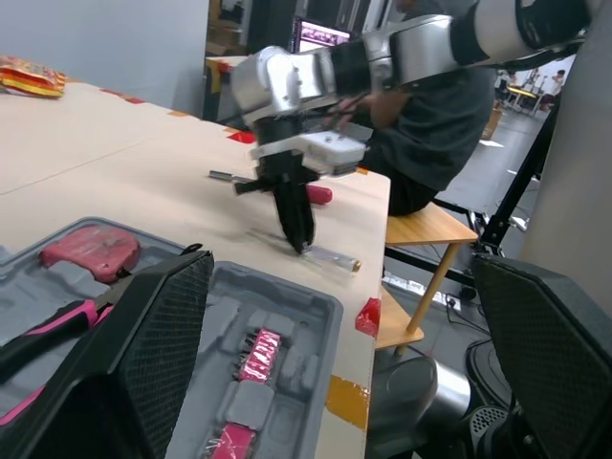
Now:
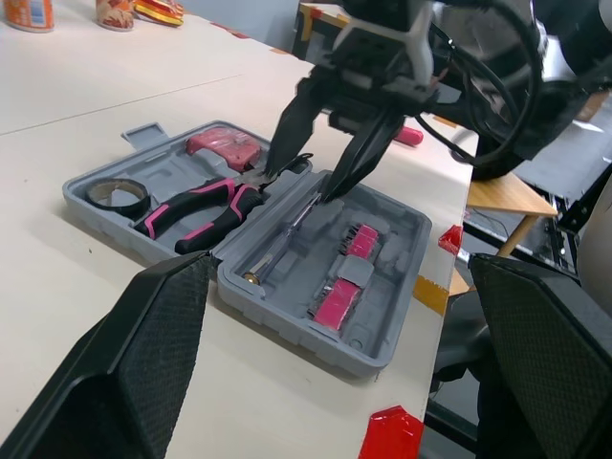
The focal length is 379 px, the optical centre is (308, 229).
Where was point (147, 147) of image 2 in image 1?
out of view
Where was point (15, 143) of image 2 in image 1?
out of view
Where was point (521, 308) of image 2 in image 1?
on the gripper
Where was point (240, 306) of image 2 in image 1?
out of view
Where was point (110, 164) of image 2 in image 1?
out of view
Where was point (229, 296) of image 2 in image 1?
out of view
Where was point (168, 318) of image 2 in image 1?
on the gripper
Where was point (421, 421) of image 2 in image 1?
out of view
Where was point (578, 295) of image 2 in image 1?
on the gripper
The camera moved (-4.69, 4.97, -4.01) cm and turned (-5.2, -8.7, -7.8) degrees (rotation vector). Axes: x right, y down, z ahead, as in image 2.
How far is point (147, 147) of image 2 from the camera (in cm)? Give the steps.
Match in image 1: out of view, so can't triangulate
Depth by eye: about 32.6 cm
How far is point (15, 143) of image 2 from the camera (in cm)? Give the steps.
Match in image 1: out of view, so can't triangulate
Depth by eye: about 31.3 cm
